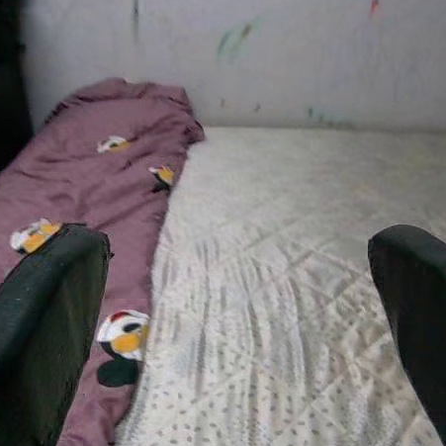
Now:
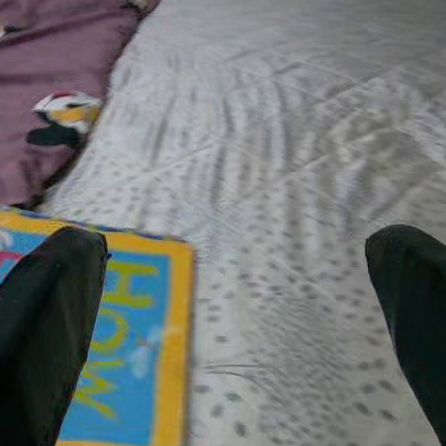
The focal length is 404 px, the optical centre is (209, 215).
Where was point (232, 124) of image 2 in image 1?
[259, 337]
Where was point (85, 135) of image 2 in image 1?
[141, 362]
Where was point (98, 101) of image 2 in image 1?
[147, 317]
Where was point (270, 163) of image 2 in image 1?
[294, 389]
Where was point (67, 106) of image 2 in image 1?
[124, 330]
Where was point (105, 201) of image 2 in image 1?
[165, 442]
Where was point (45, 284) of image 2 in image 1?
on the gripper
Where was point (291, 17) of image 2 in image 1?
[297, 183]
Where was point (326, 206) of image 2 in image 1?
[344, 443]
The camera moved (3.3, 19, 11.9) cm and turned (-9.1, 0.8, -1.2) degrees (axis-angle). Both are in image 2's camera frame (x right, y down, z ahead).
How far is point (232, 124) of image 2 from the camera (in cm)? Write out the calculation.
Same point in image 1: (259, 337)
Lens distortion: small
With the camera's turn undone = (259, 337) rotated by (9.1, -0.8, 1.2) degrees = (250, 270)
Shift in y = 270 − 124 = 146 px
Pixels from centre = 270 − 215 = 55 px
Depth = (focal length × move down − pixels from centre × move ahead) ÷ shift = (404 × 19 − 55 × 11.9) ÷ 146 = (7676 − 654.5) ÷ 146 = 7021.5 ÷ 146 = 48.1 cm
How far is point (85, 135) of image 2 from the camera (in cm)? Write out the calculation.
Same point in image 1: (141, 362)
Lens distortion: small
With the camera's turn undone = (141, 362) rotated by (9.1, -0.8, 1.2) degrees = (136, 292)
Shift in y = 292 − 135 = 157 px
Pixels from centre = 292 − 215 = 77 px
Depth = (focal length × move down − pixels from centre × move ahead) ÷ shift = (404 × 19 − 77 × 11.9) ÷ 157 = (7676 − 916.3) ÷ 157 = 6759.7 ÷ 157 = 43.1 cm
